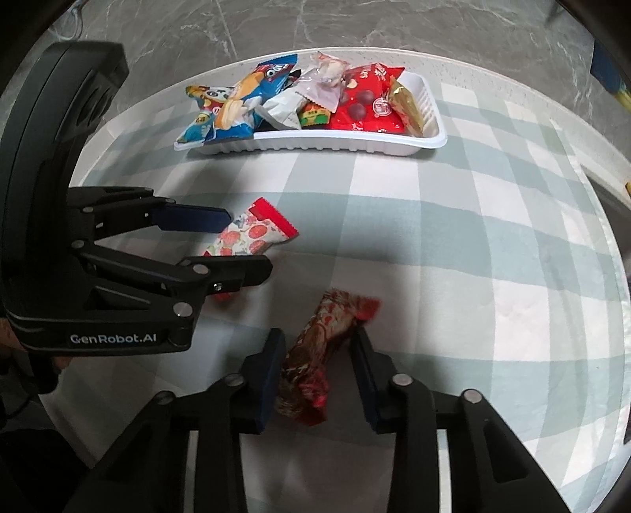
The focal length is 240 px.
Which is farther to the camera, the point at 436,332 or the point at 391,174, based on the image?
the point at 391,174

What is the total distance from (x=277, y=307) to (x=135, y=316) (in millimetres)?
84

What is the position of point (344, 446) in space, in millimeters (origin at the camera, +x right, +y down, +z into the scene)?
(14, 89, 99)

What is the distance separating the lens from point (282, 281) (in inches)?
5.69

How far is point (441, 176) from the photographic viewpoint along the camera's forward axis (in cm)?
16.3

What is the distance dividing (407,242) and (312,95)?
15.4cm

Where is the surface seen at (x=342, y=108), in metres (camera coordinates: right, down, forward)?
(0.024, -0.149, 0.183)

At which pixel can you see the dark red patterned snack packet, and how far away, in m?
(316,355), 0.108 m

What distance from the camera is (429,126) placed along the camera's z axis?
168 mm

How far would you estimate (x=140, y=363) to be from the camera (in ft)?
0.43

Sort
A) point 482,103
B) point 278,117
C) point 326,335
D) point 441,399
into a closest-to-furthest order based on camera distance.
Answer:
point 441,399, point 326,335, point 278,117, point 482,103

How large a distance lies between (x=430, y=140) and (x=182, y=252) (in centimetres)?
20.8

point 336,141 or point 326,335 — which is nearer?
point 326,335

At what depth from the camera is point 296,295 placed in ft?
0.46

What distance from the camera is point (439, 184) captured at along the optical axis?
0.525 ft

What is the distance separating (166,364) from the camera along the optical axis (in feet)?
0.43

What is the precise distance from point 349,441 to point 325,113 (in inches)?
9.41

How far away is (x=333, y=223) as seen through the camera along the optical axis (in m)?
0.16
